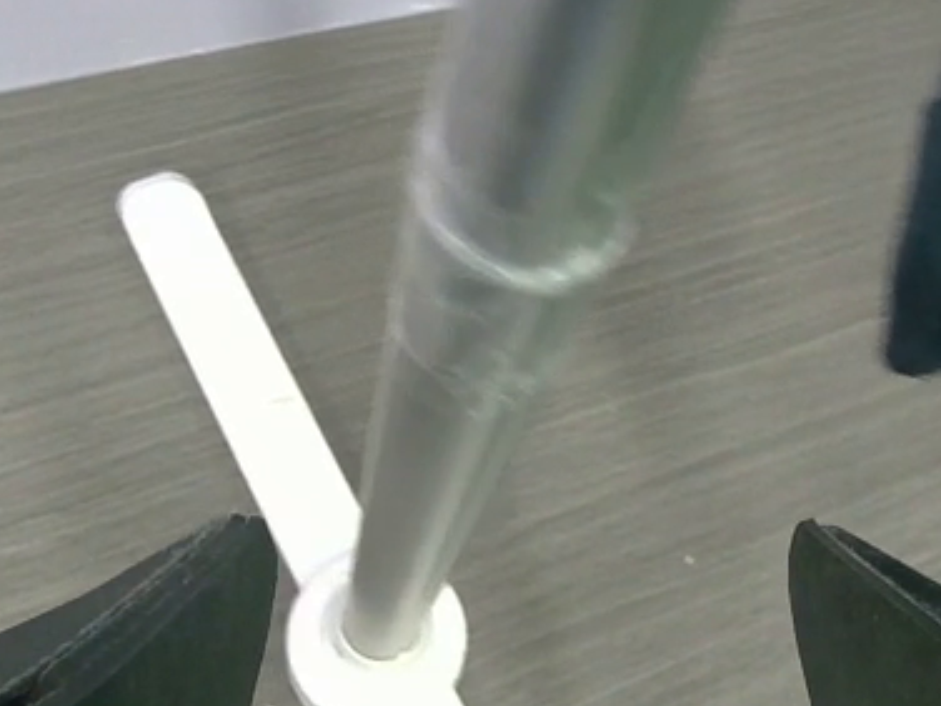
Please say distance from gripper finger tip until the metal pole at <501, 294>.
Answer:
4.8 centimetres
